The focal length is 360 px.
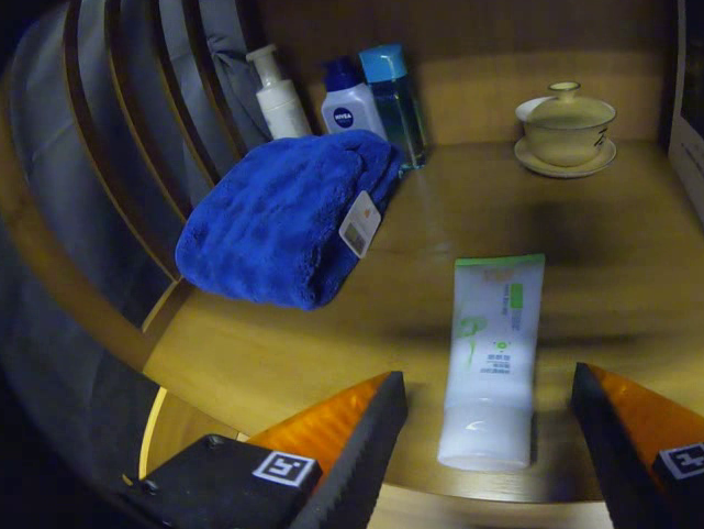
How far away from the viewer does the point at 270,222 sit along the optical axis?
0.259 meters

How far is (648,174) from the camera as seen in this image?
22.6 cm

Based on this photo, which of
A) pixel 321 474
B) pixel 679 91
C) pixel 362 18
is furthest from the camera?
pixel 362 18

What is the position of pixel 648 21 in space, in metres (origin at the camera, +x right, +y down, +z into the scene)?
(0.240, -0.261, 0.168)

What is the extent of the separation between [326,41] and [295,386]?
38.5cm

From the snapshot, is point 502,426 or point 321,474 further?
point 502,426

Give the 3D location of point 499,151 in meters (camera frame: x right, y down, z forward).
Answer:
(0.149, -0.138, 0.337)

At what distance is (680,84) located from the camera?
0.162 m

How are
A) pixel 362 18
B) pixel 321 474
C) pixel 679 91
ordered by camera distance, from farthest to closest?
pixel 362 18, pixel 679 91, pixel 321 474

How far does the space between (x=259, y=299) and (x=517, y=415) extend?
0.189 m

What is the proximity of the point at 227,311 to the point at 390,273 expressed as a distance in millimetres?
145

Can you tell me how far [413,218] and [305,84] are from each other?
257 millimetres

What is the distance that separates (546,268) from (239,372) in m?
0.225

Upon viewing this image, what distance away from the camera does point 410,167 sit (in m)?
0.361

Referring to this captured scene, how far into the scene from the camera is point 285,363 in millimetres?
230

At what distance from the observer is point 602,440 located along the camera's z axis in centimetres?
8.3

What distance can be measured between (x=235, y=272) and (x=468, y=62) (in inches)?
12.10

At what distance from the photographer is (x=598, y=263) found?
0.189 meters

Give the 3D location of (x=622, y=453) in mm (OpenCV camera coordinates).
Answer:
(67, 66, 67)

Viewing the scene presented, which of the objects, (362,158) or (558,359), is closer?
(558,359)

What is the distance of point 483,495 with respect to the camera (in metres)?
0.125

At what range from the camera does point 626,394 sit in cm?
9.3

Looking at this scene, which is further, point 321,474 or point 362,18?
point 362,18
